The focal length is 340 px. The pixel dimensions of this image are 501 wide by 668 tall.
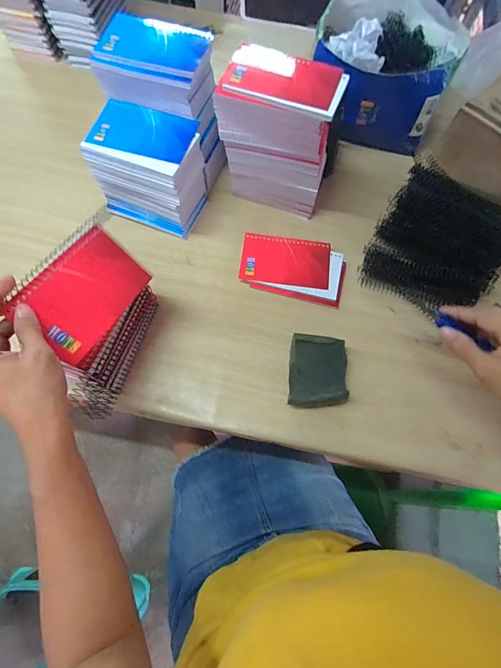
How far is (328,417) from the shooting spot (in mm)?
460

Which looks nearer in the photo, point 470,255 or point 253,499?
point 470,255

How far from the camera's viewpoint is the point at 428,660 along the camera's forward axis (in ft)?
0.68

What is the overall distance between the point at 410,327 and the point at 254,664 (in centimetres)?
43.2

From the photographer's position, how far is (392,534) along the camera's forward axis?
3.787 feet

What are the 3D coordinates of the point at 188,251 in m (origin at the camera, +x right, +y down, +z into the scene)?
(-0.098, -0.130, 0.543)

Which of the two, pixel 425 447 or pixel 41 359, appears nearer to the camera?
pixel 41 359

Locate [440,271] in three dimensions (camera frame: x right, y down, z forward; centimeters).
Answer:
(27.9, -9.2, 50.6)

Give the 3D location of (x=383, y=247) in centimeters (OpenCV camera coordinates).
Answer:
(20.7, -13.5, 53.7)

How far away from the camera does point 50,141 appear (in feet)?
2.10

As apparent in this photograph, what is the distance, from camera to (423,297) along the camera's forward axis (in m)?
0.51

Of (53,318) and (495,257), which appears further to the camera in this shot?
(495,257)

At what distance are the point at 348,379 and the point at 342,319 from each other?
9.0 centimetres

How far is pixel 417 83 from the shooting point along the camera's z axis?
0.52 metres

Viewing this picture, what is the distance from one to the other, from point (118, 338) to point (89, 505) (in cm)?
17.9

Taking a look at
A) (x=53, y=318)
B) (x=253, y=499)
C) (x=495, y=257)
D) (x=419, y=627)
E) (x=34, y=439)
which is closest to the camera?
(x=419, y=627)

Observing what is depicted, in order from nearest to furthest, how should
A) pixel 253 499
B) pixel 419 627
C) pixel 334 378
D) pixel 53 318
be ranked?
pixel 419 627
pixel 53 318
pixel 334 378
pixel 253 499

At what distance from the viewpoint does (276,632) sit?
0.23m

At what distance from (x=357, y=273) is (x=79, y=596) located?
0.51 metres

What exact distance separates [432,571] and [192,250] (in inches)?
18.96

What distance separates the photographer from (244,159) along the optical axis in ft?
1.66

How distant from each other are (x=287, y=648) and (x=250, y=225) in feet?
1.69

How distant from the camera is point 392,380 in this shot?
48.0cm
